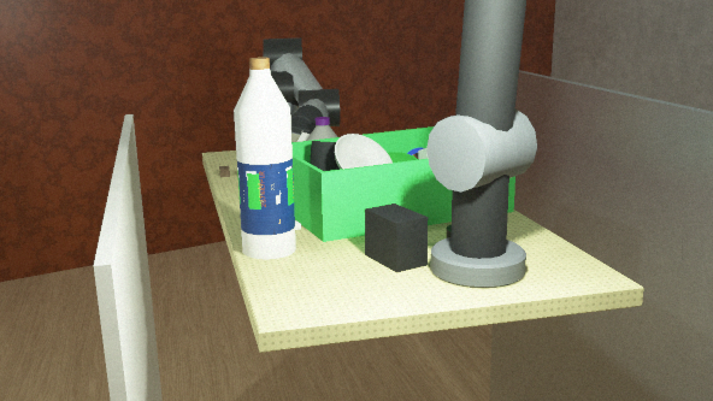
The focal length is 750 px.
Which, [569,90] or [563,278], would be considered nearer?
[563,278]

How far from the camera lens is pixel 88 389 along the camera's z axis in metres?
2.577

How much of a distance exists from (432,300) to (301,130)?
705 mm

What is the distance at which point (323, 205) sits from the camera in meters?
1.238

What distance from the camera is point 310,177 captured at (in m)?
1.273

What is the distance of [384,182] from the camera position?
50.24 inches

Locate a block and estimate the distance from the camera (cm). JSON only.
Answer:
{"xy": [396, 237], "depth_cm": 110.3}

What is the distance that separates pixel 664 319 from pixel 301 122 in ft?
2.785

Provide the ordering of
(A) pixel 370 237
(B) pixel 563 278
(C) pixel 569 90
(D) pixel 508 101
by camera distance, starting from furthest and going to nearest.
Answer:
(C) pixel 569 90 → (A) pixel 370 237 → (B) pixel 563 278 → (D) pixel 508 101

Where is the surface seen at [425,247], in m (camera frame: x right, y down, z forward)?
(0.104, 0.071, 1.136)

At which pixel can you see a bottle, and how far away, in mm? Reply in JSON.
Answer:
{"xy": [265, 166], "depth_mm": 1138}

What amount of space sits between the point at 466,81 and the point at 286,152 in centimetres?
30.2

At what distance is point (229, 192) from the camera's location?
5.159 ft

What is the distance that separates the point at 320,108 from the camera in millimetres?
1723

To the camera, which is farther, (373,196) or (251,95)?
(373,196)

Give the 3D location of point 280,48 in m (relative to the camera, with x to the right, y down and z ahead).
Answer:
(-0.191, -0.377, 1.850)

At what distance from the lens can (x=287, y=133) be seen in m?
1.148

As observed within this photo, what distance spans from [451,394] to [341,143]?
4.778 feet

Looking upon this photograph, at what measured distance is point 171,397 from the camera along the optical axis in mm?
2525
